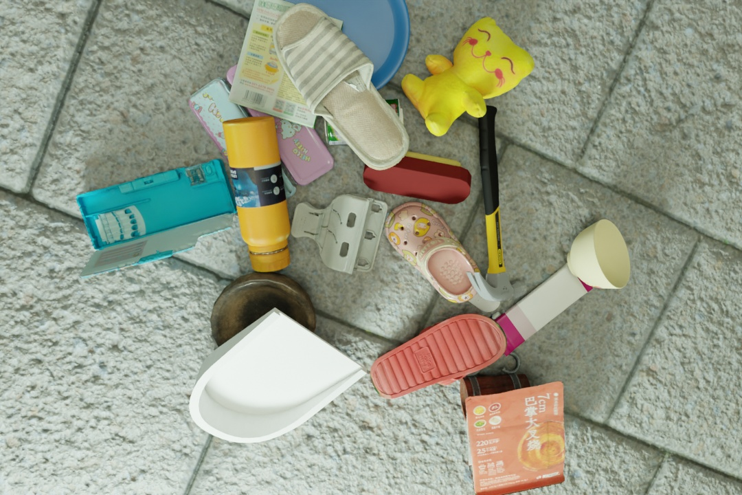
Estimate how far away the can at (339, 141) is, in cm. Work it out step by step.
Opposite edges: (325, 136), (402, 109)
Real size across the line of sight: about 12.9 cm
Size in the image = sqrt((402 - 325)^2 + (136 - 109)^2) = 82 px
Focal length: about 630 px
Distance = focal length * real size / size in the image = 630 * 12.9 / 82 = 99.1 cm
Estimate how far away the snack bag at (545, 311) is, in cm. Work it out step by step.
Opposite edges: (504, 353), (590, 286)
Real size across the line of sight: about 19.0 cm
Size in the image = sqrt((590 - 504)^2 + (353 - 286)^2) = 109 px
Distance = focal length * real size / size in the image = 630 * 19.0 / 109 = 109.8 cm
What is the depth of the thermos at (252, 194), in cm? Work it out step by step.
Opposite edges: (247, 117), (271, 272)
Real size across the line of sight: about 24.2 cm
Size in the image = sqrt((271 - 247)^2 + (272 - 117)^2) = 157 px
Distance = focal length * real size / size in the image = 630 * 24.2 / 157 = 97.1 cm
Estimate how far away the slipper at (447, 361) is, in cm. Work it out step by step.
Opposite edges: (372, 381), (501, 329)
Real size across the line of sight: about 23.7 cm
Size in the image = sqrt((501 - 372)^2 + (381 - 329)^2) = 139 px
Distance = focal length * real size / size in the image = 630 * 23.7 / 139 = 107.4 cm
